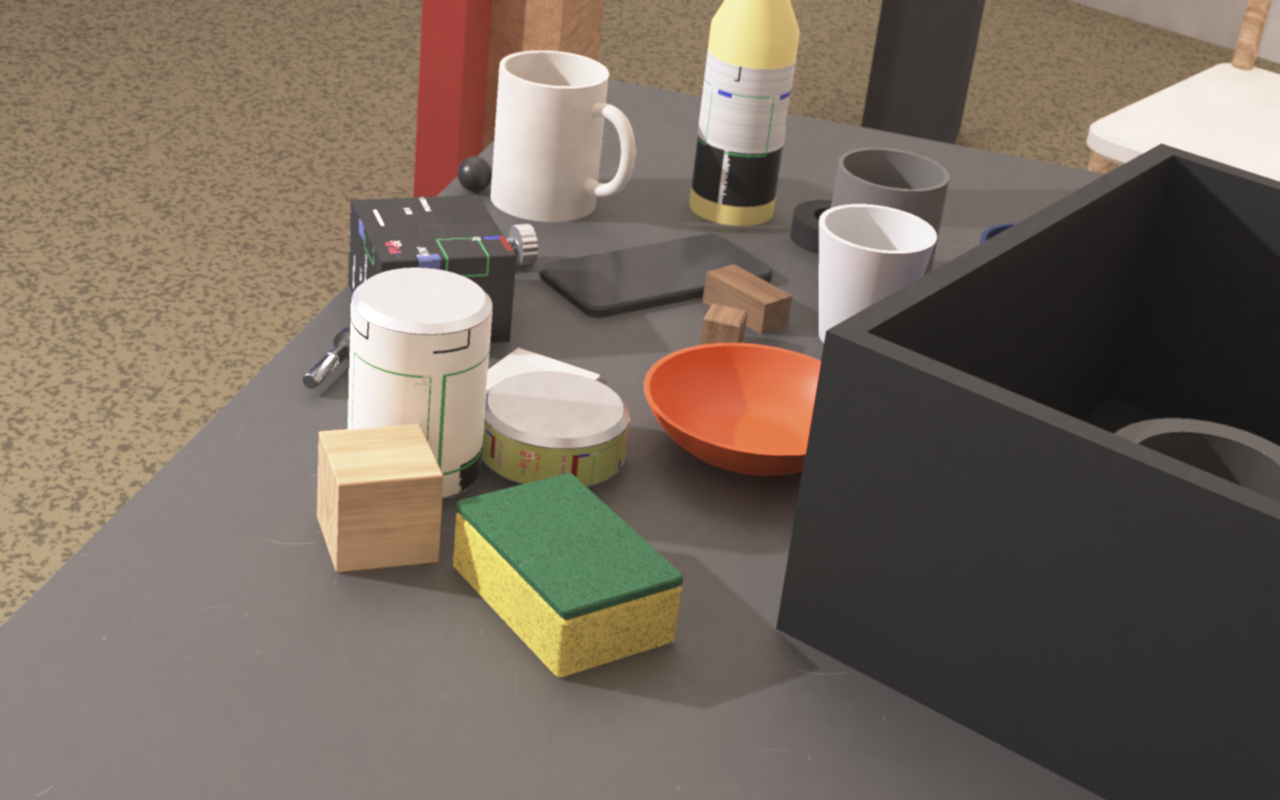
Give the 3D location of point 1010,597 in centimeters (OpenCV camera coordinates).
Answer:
(16.9, 9.0, 85.7)

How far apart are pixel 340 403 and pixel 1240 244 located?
0.543 metres

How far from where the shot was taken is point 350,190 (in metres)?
2.951

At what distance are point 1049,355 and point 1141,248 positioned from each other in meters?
0.114

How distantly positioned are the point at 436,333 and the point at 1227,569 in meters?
0.409

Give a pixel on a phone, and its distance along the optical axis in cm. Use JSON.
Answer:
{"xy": [645, 274], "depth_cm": 128.8}

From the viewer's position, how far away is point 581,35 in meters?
2.633

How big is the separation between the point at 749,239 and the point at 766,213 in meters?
0.039

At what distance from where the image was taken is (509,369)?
1.158 meters

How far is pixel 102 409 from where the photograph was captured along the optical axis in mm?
2292

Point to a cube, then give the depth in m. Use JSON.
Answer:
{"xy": [379, 497], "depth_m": 0.942}

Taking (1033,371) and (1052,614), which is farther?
(1033,371)

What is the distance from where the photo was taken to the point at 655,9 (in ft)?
12.930

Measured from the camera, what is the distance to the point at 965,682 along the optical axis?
0.889 meters

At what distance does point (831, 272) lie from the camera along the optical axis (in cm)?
120.8

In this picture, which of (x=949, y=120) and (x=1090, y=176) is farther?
(x=949, y=120)

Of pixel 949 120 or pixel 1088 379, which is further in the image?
pixel 949 120

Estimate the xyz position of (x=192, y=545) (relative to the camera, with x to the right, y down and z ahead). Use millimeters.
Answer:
(-230, 75, 965)

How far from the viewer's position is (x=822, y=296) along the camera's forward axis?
48.33 inches
